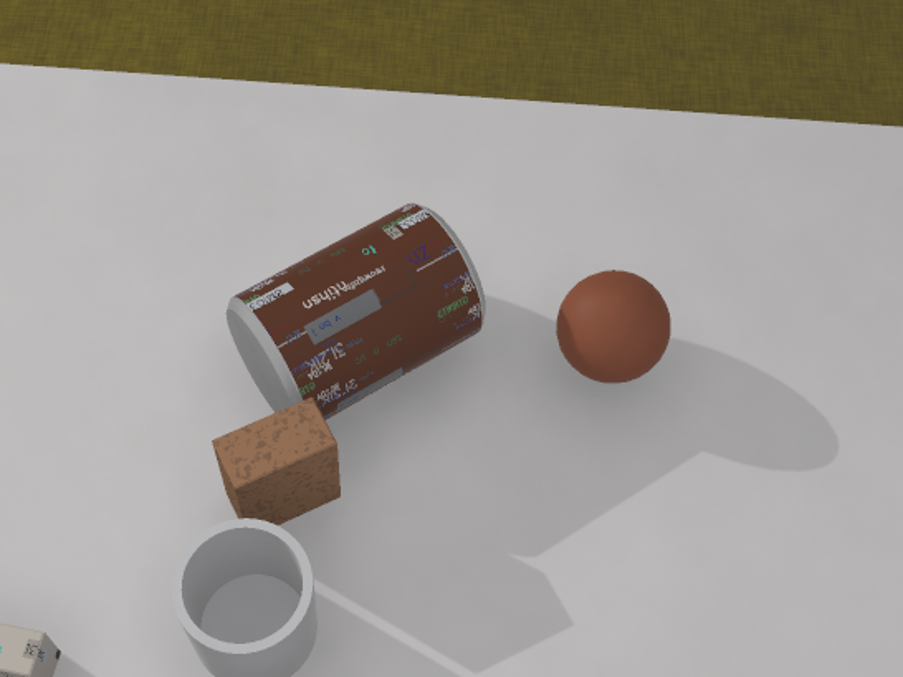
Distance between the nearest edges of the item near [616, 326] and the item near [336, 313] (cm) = 3.7
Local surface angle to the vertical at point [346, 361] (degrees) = 37
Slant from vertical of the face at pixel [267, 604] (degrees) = 90
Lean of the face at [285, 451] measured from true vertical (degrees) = 90
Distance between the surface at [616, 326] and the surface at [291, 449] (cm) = 16.8
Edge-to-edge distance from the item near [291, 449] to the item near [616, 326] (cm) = 12.9
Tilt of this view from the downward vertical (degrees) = 30
